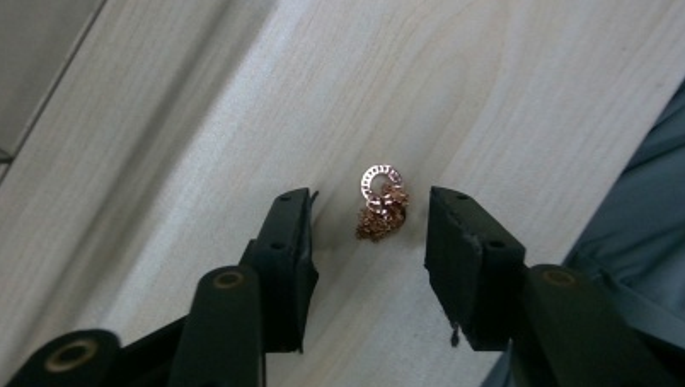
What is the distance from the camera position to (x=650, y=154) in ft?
0.547

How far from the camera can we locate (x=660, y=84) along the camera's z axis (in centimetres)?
11.6

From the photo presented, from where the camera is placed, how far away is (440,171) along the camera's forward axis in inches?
4.59

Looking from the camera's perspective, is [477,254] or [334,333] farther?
[334,333]

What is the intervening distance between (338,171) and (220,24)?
5.7 centimetres

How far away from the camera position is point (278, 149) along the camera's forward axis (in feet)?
0.374

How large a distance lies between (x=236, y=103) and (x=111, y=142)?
4.0cm

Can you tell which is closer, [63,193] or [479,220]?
[479,220]

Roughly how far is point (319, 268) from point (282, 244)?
0.048m

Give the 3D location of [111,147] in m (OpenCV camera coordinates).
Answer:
(-0.071, -0.014, 0.112)

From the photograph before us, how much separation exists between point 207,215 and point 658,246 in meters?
0.177

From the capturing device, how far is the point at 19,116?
110 millimetres

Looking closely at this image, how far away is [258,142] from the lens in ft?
0.372

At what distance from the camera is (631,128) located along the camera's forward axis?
0.384 ft

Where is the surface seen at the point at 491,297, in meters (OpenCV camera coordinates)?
(0.028, 0.020, 0.070)

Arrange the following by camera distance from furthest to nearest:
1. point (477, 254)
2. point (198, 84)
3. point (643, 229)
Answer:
point (643, 229) > point (198, 84) > point (477, 254)

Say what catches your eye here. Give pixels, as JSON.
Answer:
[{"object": "small rose-gold chain", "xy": [382, 210]}]

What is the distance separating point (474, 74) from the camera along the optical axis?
0.375ft
